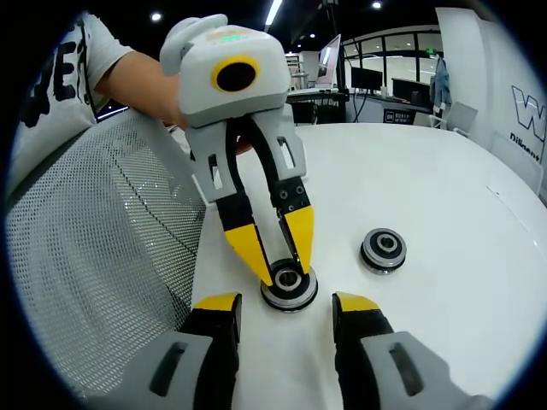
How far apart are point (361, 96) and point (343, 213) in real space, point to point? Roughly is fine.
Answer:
2.29 m
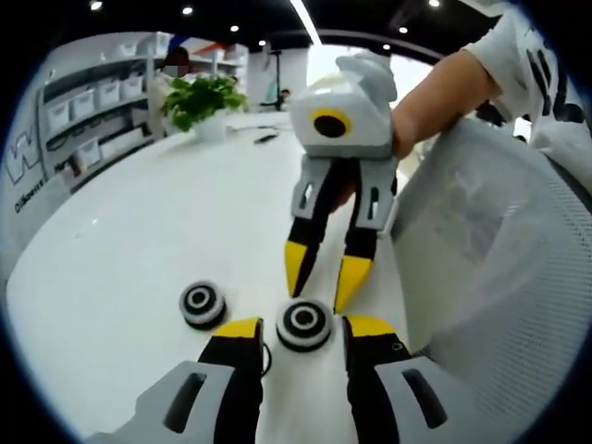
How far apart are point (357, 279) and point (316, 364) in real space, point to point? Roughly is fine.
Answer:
0.07 m
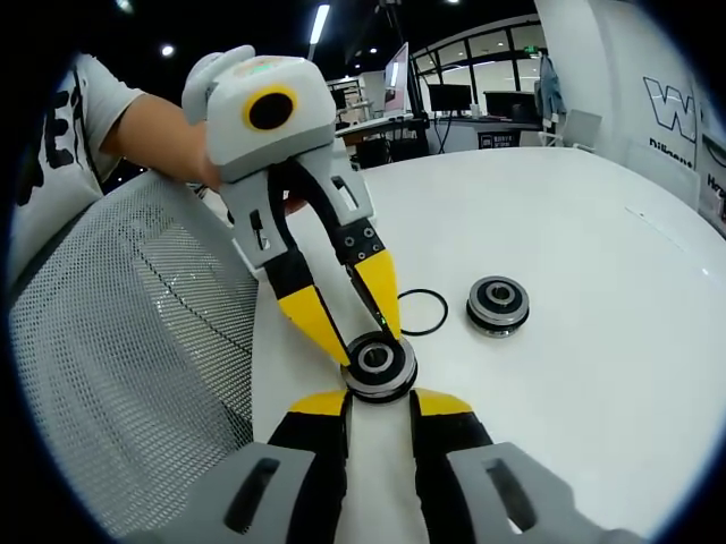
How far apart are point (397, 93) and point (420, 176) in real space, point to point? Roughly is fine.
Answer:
0.42 m
